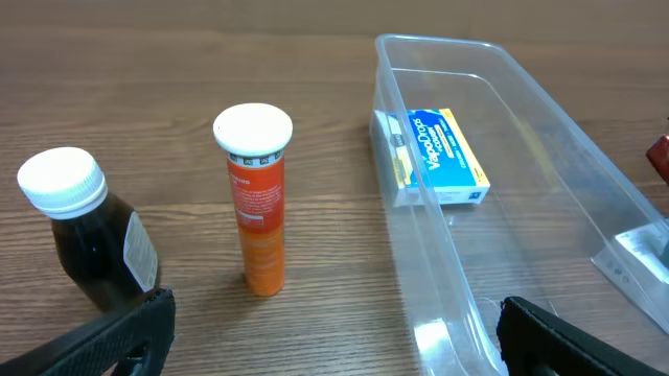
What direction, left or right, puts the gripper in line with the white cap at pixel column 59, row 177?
left
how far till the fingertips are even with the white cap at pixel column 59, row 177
6.5cm
